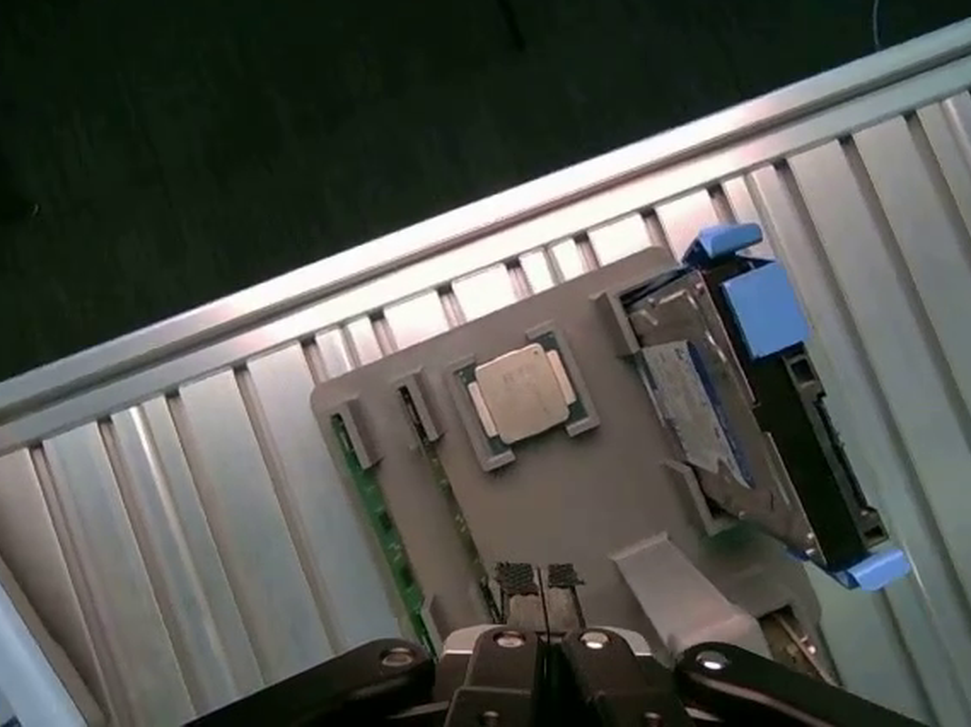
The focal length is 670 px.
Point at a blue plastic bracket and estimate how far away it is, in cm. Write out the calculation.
Pixel: (761, 309)
Opposite edges: (749, 270), (783, 350)
Size in pixels = √((783 − 749)² + (350 − 270)²) = 87 px
True size ≈ 2.7 cm
Depth = focal length × true size ÷ size in pixels = 670 × 2.7 ÷ 87 = 20.8 cm
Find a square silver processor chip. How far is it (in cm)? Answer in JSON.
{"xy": [524, 391], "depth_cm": 34.2}
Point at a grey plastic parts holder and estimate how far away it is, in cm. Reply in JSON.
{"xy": [601, 497], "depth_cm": 35.1}
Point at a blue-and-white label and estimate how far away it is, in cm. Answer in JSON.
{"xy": [703, 403], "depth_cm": 25.9}
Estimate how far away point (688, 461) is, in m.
0.325
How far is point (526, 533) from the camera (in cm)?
34.9
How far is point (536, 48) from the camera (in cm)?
124.4
